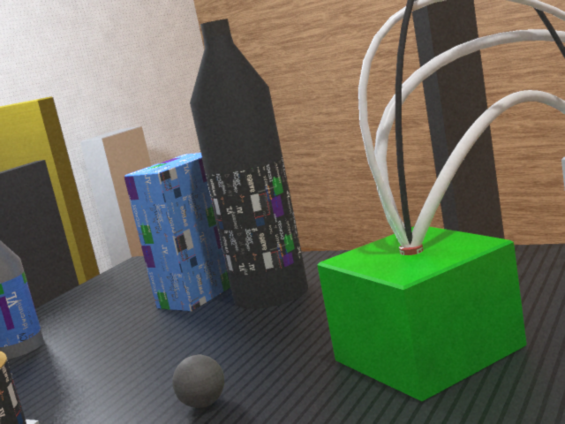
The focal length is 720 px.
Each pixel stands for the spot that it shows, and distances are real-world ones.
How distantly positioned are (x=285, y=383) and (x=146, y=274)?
1.502 ft

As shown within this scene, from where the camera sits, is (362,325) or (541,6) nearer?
(362,325)

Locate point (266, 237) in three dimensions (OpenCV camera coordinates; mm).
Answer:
(-18, 27, 781)

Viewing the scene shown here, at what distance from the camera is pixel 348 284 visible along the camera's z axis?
579 mm

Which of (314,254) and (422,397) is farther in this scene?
(314,254)

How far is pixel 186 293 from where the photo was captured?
82.9cm

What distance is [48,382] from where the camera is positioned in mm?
713

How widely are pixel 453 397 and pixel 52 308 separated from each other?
594 mm

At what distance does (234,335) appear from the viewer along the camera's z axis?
739 mm

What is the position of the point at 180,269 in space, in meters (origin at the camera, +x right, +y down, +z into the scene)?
(-0.116, 0.066, 0.823)

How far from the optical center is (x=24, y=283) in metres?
0.808

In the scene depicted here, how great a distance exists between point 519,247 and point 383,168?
306 millimetres

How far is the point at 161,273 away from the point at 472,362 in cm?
40.7

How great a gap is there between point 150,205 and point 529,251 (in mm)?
428

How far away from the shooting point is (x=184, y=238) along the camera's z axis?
2.709 ft

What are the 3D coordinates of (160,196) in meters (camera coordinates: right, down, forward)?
(-0.136, -0.017, 0.807)

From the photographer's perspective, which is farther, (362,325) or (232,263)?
(232,263)

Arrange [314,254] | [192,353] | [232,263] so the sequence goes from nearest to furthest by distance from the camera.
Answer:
[192,353], [232,263], [314,254]

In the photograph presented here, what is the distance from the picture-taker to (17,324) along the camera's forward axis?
797mm

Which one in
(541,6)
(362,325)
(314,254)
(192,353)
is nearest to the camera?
(362,325)

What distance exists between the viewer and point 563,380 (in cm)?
53.1

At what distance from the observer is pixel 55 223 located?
1.194 metres

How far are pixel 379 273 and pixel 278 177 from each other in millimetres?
256
